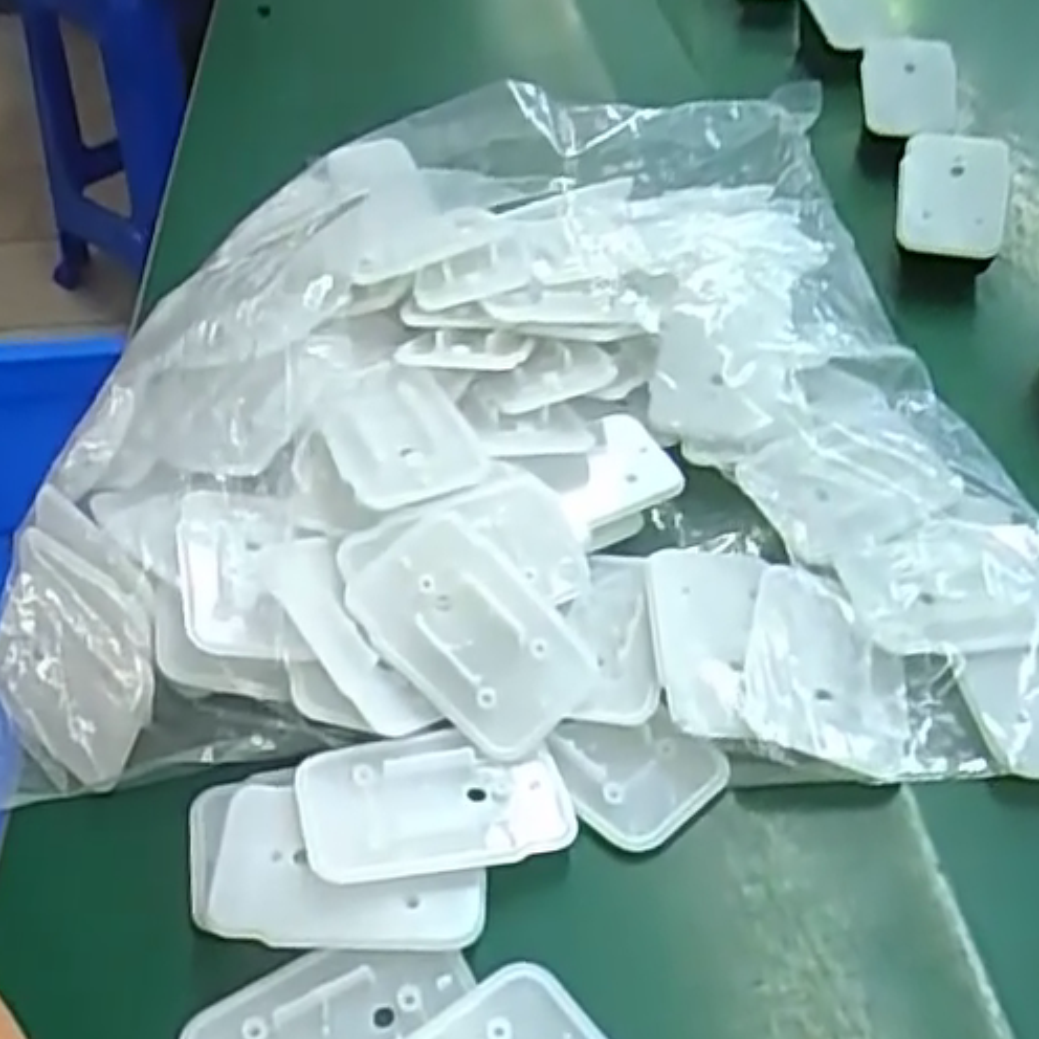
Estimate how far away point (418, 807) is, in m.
0.318
